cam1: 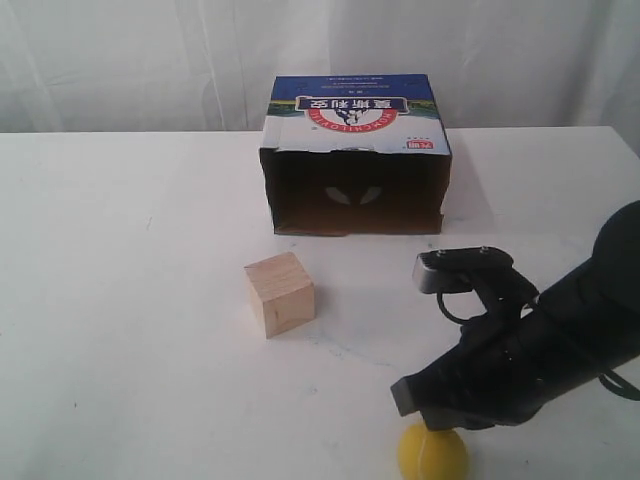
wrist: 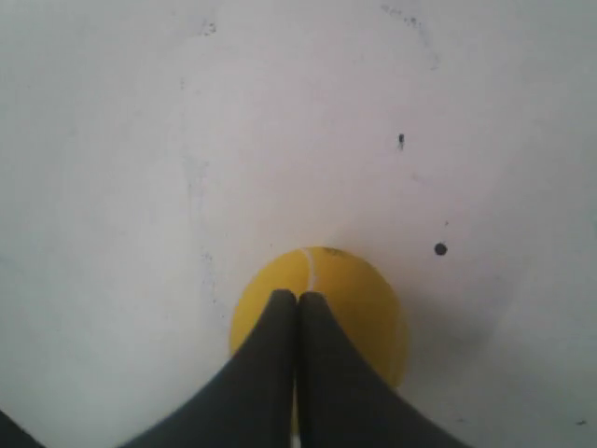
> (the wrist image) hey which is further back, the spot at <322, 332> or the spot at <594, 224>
the spot at <594, 224>
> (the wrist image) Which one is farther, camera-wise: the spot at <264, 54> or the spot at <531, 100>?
the spot at <264, 54>
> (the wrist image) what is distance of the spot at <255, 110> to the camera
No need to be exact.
20 centimetres
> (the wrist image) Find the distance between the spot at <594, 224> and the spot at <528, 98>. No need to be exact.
5 centimetres
